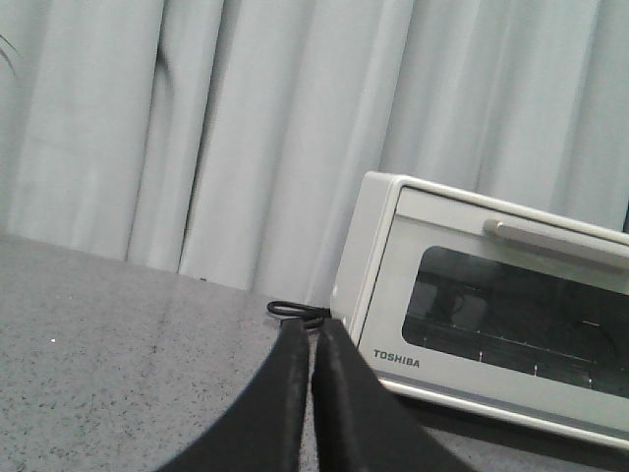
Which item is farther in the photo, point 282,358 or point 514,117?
point 514,117

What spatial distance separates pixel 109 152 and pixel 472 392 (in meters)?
0.537

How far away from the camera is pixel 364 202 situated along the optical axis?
20.82 inches

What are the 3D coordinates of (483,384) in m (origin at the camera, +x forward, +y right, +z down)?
(0.415, 0.142, 0.143)

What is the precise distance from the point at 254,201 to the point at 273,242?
6.9cm

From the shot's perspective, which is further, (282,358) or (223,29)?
(223,29)

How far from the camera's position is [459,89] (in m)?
0.670

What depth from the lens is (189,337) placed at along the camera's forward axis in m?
0.486

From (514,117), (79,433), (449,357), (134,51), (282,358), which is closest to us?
(282,358)

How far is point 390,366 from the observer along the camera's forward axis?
16.71 inches

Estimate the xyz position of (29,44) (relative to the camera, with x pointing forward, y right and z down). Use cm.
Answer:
(65.1, -37.9, -22.8)

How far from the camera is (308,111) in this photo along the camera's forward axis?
68.9cm

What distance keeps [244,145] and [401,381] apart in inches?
15.55

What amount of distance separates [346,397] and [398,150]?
65.3cm

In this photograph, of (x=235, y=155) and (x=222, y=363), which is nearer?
(x=222, y=363)

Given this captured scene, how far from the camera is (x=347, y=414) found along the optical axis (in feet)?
0.242

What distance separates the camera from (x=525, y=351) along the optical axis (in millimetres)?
423

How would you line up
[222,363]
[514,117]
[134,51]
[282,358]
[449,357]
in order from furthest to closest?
[514,117], [134,51], [222,363], [449,357], [282,358]

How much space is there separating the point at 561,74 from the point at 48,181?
72.0 centimetres

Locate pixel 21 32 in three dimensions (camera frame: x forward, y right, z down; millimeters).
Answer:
(644, -387, -242)

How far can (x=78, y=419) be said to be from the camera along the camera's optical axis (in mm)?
319

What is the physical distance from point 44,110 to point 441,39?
0.552 metres

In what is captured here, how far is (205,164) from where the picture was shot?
2.207ft
